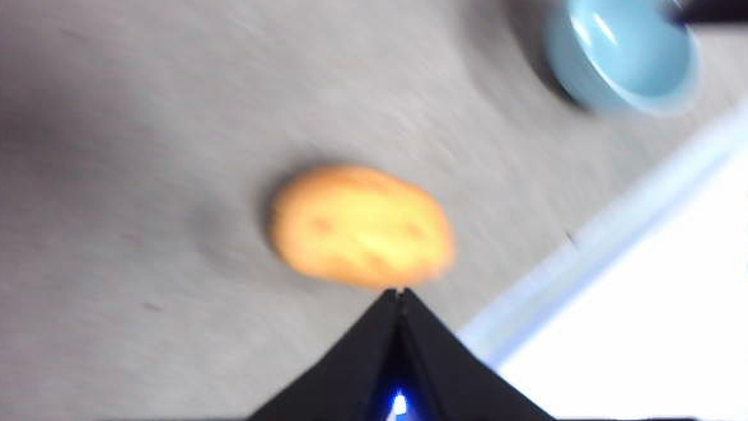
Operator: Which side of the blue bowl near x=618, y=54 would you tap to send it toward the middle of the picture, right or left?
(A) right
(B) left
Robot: A
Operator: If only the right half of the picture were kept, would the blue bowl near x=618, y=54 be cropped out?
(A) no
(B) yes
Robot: A
